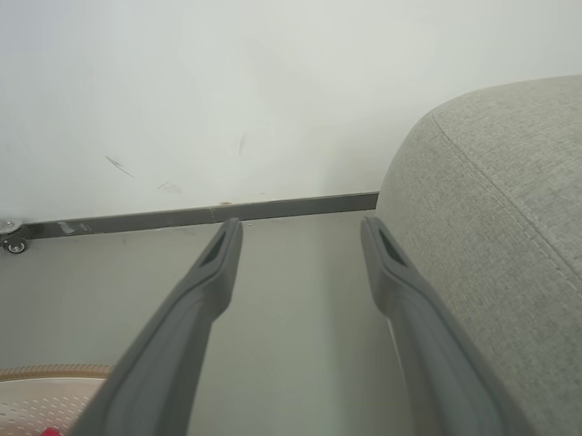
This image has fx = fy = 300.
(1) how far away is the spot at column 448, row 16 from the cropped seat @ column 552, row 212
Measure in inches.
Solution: Around 17.6 inches.
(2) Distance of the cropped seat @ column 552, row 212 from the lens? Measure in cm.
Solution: Somewhere near 15.6 centimetres.
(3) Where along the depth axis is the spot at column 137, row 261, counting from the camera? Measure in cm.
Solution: That's 65.3 centimetres.
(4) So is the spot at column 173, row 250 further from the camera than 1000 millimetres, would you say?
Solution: no
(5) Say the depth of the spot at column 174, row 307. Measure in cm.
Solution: That's 7.5 centimetres.
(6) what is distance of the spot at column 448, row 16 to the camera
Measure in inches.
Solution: Looks like 18.5 inches.
